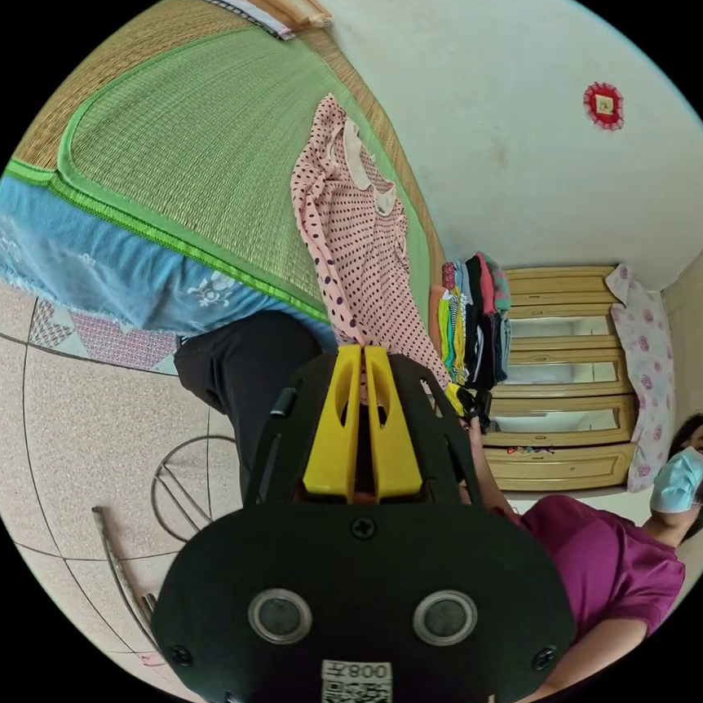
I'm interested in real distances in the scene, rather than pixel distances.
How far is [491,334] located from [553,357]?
769 millimetres

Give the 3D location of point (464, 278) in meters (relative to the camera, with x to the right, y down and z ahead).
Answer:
(0.755, -0.495, 1.390)

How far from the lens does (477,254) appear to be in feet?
4.495

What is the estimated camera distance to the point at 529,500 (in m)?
1.227

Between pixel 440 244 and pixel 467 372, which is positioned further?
pixel 440 244

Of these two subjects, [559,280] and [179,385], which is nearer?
[179,385]

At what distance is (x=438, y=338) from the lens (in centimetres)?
98.5

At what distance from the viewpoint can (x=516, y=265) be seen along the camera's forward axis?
1.633 meters

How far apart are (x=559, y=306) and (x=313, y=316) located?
204.4cm

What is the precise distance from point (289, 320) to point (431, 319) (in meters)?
0.829

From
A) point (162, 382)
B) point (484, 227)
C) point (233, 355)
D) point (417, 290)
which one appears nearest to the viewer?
point (233, 355)

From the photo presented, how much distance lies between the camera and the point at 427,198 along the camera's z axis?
116.6 centimetres

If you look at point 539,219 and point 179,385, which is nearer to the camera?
point 179,385

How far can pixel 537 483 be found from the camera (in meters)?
1.241

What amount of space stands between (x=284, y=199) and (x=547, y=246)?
200.9 cm

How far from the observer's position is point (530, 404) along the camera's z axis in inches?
55.97

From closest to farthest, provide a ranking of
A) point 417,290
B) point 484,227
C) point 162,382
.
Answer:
point 162,382 → point 417,290 → point 484,227

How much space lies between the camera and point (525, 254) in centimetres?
145.6

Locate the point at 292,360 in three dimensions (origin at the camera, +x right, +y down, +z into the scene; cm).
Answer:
(-7.8, 1.1, 29.9)

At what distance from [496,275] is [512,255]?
51.6cm

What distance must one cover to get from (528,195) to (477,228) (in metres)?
0.449

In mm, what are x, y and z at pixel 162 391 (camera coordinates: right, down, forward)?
(-588, 121, 568)

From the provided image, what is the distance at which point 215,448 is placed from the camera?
699 mm
